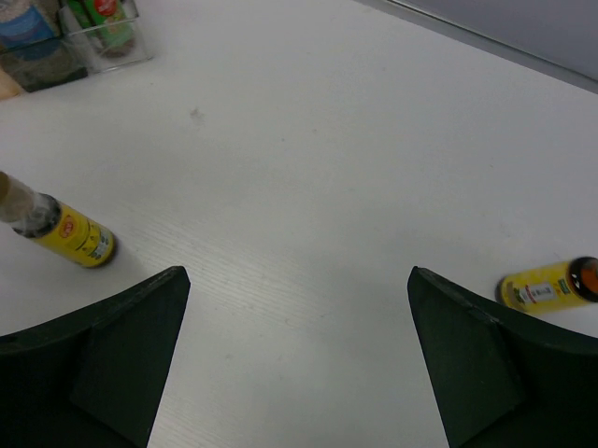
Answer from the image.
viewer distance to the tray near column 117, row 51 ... 42.6 centimeters
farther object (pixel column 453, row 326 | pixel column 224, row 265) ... pixel column 224, row 265
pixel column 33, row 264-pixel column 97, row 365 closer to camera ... pixel column 97, row 365
